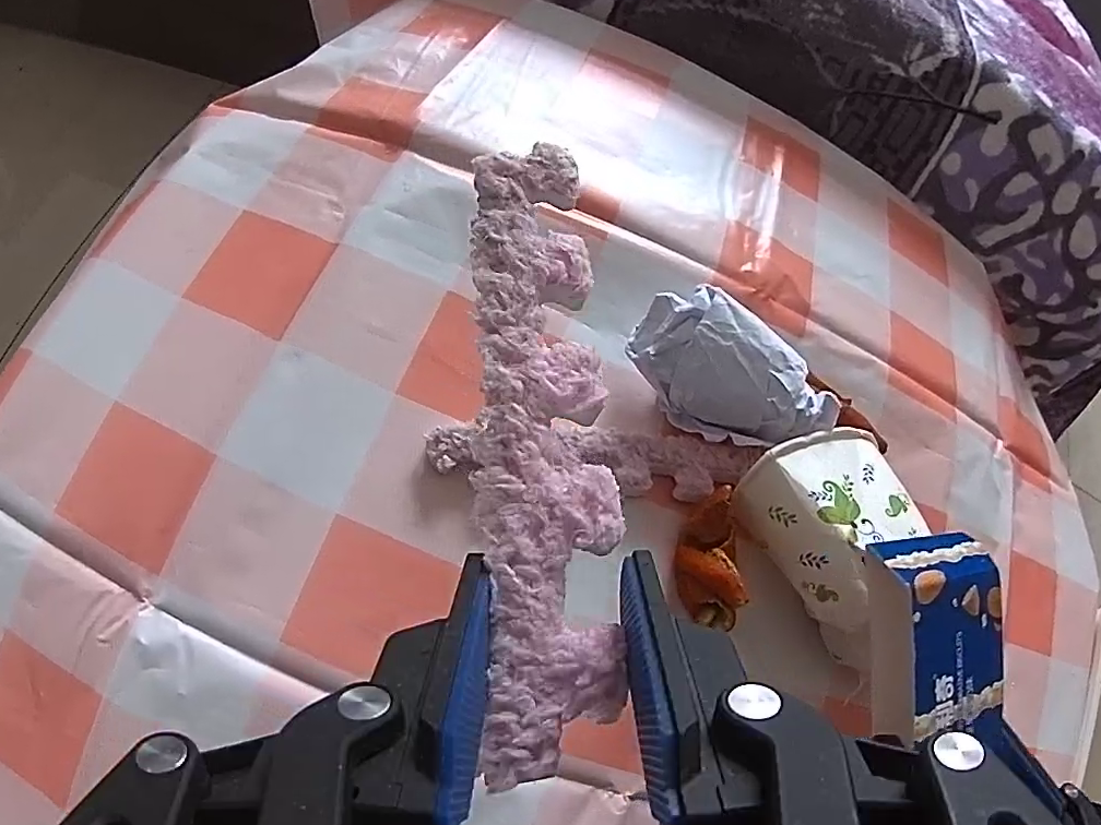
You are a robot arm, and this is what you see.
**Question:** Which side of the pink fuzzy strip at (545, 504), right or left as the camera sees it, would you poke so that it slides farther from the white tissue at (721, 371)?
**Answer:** right

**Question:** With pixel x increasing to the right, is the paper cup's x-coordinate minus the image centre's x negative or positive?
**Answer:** positive

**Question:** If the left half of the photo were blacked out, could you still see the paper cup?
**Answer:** yes

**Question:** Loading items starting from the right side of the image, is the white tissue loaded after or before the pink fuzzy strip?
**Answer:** before

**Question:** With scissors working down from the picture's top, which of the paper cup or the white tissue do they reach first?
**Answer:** the white tissue

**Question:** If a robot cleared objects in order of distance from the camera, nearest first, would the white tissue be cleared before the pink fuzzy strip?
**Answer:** no

